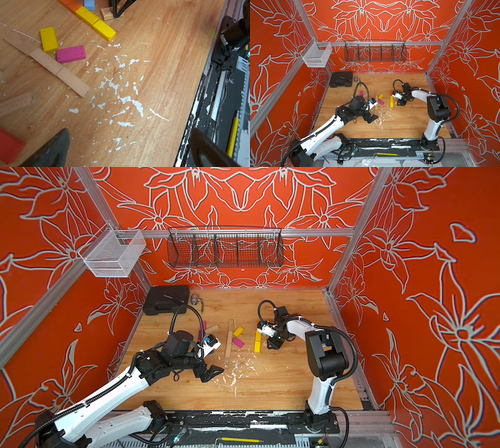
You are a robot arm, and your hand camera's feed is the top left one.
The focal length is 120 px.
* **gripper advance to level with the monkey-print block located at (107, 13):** 30.5 centimetres
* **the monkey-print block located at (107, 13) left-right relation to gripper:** left
